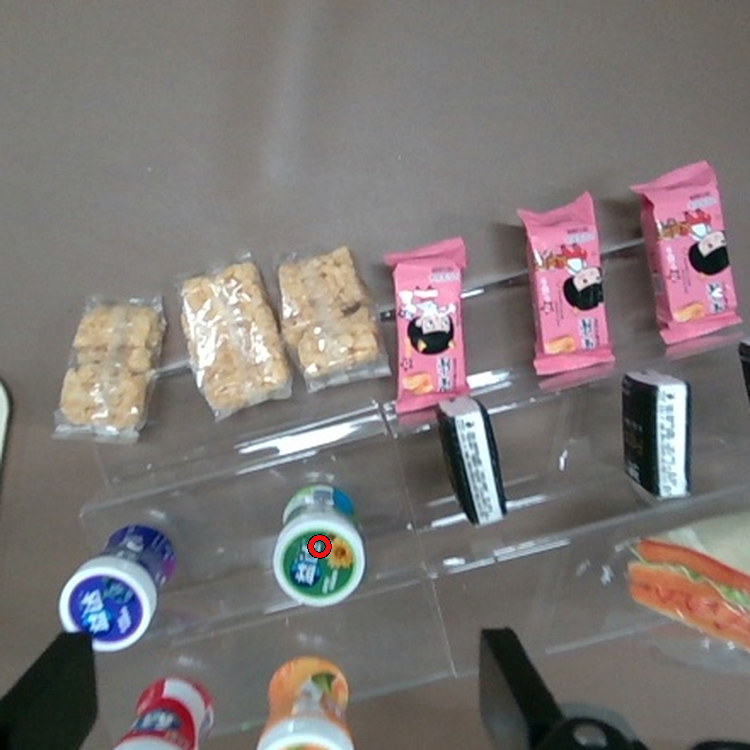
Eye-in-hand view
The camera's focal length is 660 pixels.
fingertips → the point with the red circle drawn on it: 245 millimeters.
